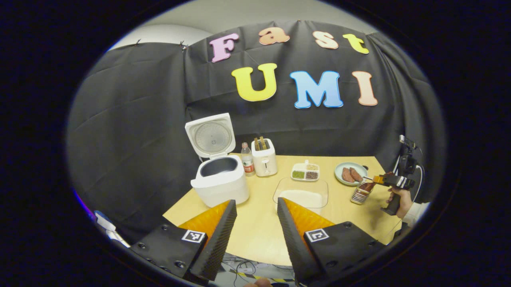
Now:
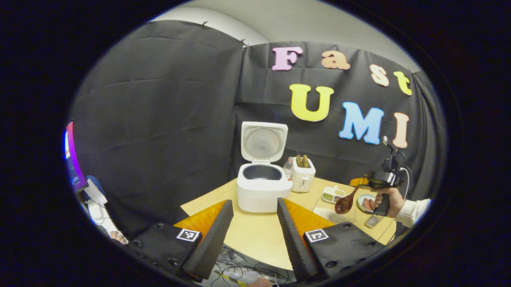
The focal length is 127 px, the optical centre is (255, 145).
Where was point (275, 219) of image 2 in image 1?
[245, 210]
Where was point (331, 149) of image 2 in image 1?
[292, 123]
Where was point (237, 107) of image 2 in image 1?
[190, 107]
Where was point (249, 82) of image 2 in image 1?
[193, 80]
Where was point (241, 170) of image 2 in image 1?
[199, 170]
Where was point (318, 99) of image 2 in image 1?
[263, 77]
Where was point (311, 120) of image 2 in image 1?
[261, 99]
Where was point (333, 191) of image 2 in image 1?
[304, 166]
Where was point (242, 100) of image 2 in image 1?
[192, 100]
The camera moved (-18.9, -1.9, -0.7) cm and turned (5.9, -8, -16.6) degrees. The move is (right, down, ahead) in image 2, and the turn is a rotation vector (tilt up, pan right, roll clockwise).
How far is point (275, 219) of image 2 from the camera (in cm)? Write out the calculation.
In image 1: (245, 210)
Lens distortion: too large to triangulate
Estimated depth ~ 53.5 cm
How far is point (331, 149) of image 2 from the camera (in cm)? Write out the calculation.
In image 1: (292, 123)
Lens distortion: too large to triangulate
Estimated depth ~ 93.9 cm
